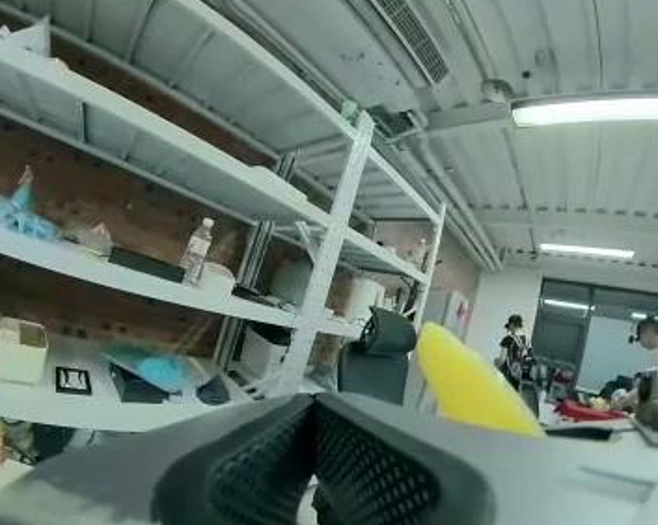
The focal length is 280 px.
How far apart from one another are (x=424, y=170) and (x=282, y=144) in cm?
141.4

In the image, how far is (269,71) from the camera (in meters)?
0.821

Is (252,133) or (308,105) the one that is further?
(252,133)

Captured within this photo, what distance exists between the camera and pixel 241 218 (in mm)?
1440

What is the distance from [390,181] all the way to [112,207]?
1.360m

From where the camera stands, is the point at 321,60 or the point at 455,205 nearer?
the point at 321,60

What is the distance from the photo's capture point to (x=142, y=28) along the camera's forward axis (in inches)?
27.33

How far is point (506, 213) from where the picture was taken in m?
3.126

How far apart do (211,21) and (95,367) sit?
1211 millimetres

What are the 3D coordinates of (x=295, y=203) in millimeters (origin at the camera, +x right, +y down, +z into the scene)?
(-115, -204, 954)

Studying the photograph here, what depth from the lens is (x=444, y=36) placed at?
4.550 feet

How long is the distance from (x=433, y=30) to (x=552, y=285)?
14.276ft

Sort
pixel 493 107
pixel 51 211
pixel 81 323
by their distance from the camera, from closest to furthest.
pixel 51 211, pixel 81 323, pixel 493 107

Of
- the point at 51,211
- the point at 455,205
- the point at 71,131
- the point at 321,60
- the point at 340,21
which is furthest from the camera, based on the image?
the point at 455,205

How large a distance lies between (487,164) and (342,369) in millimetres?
2600

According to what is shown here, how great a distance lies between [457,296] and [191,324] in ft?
6.905

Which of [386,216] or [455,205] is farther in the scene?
[455,205]

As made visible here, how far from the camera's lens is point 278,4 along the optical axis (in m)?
1.139

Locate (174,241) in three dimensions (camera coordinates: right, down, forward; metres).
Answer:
(-0.746, -0.100, 1.234)

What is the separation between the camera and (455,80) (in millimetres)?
1702

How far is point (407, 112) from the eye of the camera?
1.792 meters

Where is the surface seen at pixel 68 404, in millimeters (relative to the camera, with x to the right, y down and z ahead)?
(-692, 402, 532)

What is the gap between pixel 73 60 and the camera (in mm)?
751
